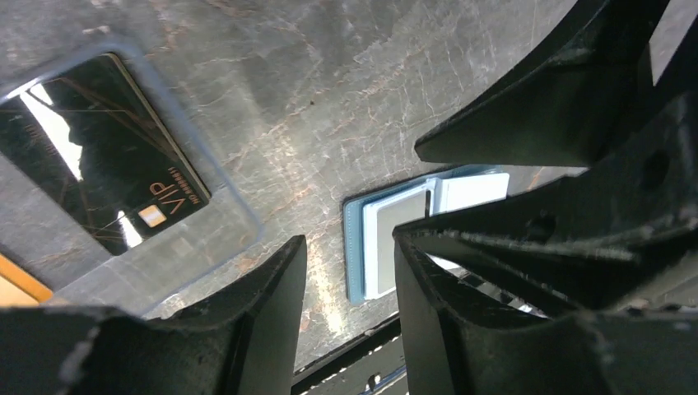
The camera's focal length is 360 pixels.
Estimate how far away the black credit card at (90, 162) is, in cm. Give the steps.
Actual size ≈ 6.1 cm
Endpoints: (46, 192), (158, 117)
Size in pixels = √((158 − 46)² + (192 − 117)²) = 135 px
Depth = focal length × actual size ÷ size in pixels = 360 × 6.1 ÷ 135 = 16.3 cm
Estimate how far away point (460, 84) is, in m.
0.266
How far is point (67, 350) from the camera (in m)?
0.031
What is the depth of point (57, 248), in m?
0.181
